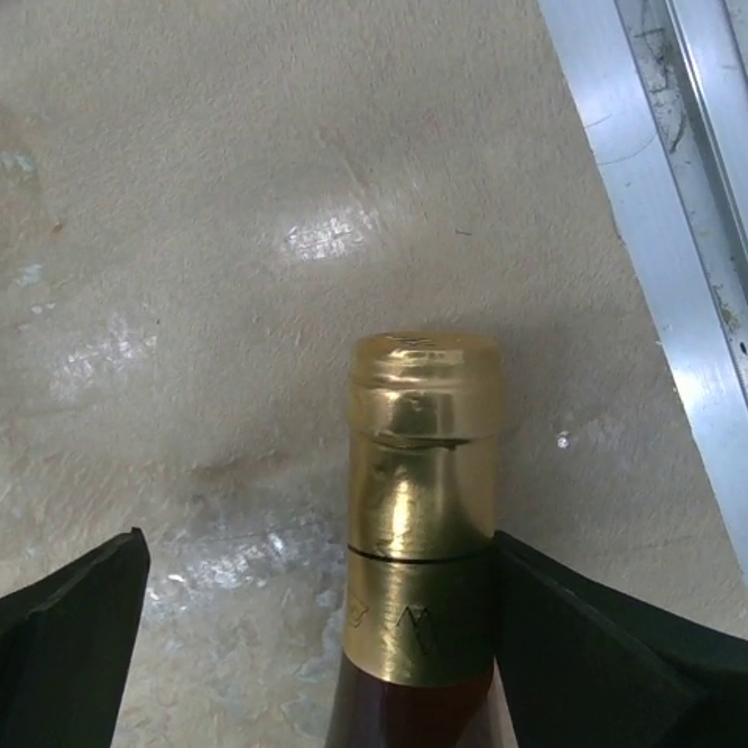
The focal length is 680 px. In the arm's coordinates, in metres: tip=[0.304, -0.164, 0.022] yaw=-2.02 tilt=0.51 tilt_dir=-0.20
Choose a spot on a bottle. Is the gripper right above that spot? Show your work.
Bottle: pixel (427, 374)
Where the gripper would land: (321, 515)
Offset right in the picture ≈ 0.023 m
Offset up in the picture ≈ 0.043 m
Picture right, in the arm's axes = (cos(yaw), sin(yaw)) = (cos(-2.02), sin(-2.02)) = (-0.434, -0.901)
Picture up, in the arm's axes = (-sin(yaw), cos(yaw)) = (0.901, -0.434)
Move = offset right × picture right + offset up × picture up = 0.023 × (-0.434, -0.901) + 0.043 × (0.901, -0.434) = (0.029, -0.039) m
New position = tip + move = (0.304, -0.164) + (0.029, -0.039) = (0.333, -0.203) m
Distance to move = √(0.029² + (-0.039)²) = 0.049 m
Lined up (within 0.02 m)? 0.049 ≥ 0.02, so no
